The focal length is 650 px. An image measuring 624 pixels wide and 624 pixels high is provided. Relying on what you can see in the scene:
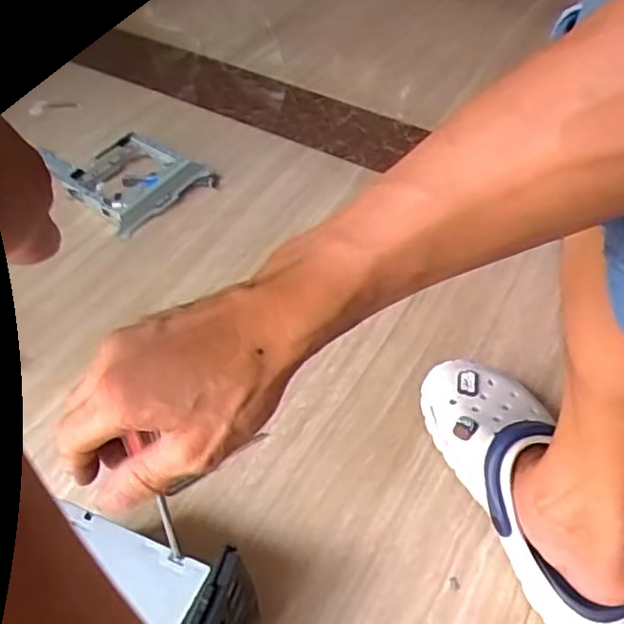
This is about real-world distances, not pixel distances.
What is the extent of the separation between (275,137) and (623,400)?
2.388 feet

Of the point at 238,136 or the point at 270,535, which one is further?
the point at 238,136

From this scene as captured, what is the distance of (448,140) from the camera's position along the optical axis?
27.2cm

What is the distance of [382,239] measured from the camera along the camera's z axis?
0.899ft

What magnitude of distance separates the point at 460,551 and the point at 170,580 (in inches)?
11.10

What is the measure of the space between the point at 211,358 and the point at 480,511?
424mm

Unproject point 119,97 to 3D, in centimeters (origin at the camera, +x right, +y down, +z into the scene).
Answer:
(-32.2, -36.0, 108.8)

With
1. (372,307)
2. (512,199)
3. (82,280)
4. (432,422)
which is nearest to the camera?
(512,199)

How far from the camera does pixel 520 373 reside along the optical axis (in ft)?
2.408

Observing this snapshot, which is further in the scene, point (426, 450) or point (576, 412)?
point (426, 450)

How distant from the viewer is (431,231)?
0.270 meters

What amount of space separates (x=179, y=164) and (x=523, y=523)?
2.164ft

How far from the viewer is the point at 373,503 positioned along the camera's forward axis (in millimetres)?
641

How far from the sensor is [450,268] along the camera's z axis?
28.7cm

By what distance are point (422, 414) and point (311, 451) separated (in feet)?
0.418

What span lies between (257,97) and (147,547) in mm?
781

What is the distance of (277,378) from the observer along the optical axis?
0.306 meters

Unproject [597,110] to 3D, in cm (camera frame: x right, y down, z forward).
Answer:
(10.5, -7.4, 23.8)

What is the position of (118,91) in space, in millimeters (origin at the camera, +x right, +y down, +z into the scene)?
(-322, -367, 1079)

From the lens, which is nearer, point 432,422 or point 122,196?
point 432,422

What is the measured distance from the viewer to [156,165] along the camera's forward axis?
949mm

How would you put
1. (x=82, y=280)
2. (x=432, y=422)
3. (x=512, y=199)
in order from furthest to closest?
1. (x=82, y=280)
2. (x=432, y=422)
3. (x=512, y=199)

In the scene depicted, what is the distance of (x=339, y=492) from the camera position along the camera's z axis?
2.126 feet
